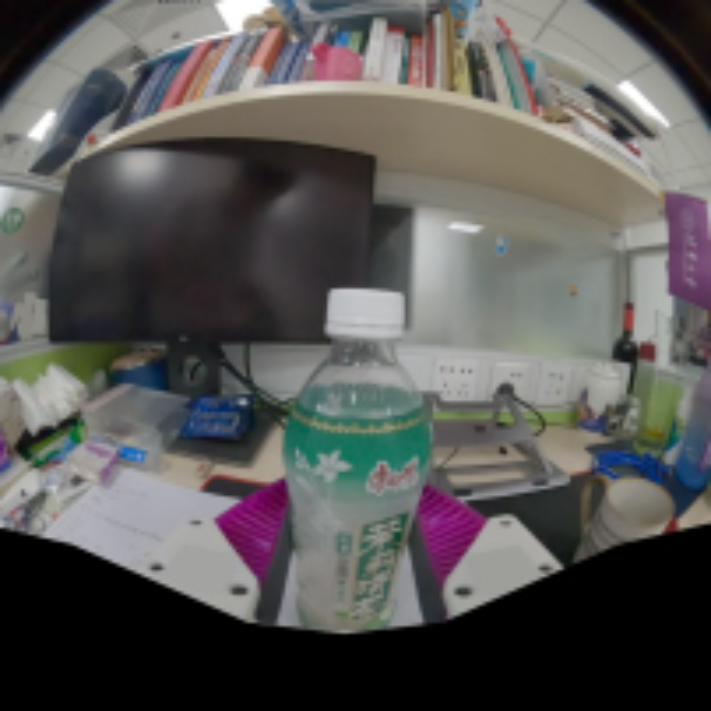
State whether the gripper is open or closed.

Open, around a bottle

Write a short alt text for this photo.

A wide-angle view of a cluttered office desk with a drink held in front of a screen and books above.

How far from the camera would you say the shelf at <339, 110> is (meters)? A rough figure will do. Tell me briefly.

The camera depth at the shelf at <339, 110> is 0.30 metres.

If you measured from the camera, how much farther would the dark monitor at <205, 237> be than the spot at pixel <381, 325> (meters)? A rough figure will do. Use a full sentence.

From the viewpoint, the dark monitor at <205, 237> is farther than the spot at pixel <381, 325> by approximately 0.27 metres.

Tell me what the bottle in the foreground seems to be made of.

It seems to be made of clear plastic.

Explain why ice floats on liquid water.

Ice floats because it is less dense than liquid water.

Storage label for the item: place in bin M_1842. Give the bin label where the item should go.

M_1842

